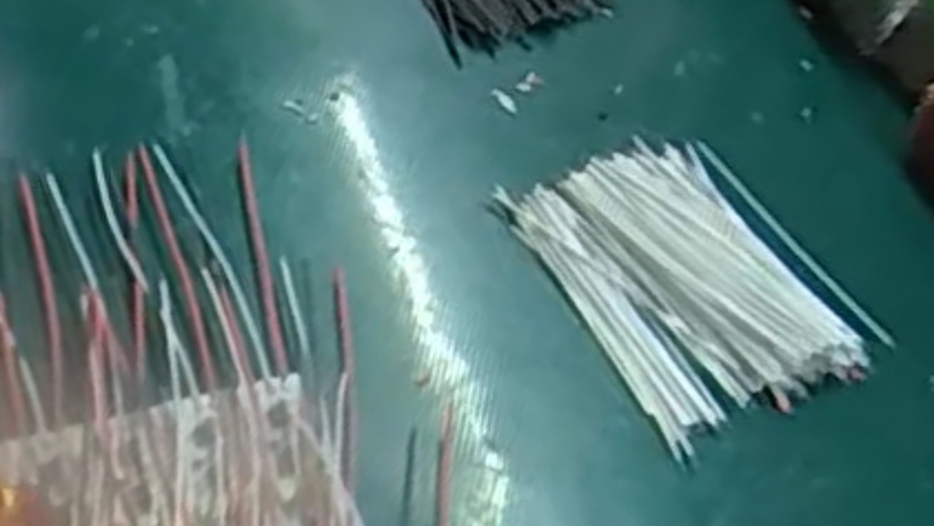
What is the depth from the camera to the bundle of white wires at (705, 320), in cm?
36.2
